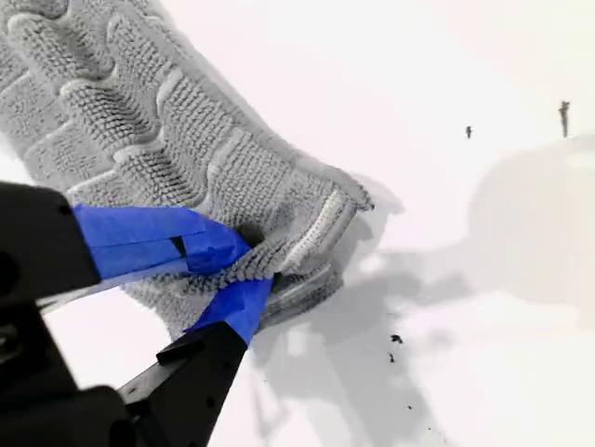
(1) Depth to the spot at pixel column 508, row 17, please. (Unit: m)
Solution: 0.105 m, roughly.
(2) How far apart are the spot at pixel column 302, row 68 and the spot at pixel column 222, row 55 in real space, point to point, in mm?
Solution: Best guess: 28 mm.
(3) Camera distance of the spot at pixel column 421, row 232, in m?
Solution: I'd say 0.137 m.
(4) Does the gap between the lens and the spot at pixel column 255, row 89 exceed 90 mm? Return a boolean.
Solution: True
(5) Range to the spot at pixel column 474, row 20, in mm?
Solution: 108 mm.
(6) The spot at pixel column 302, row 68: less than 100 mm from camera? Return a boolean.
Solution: False
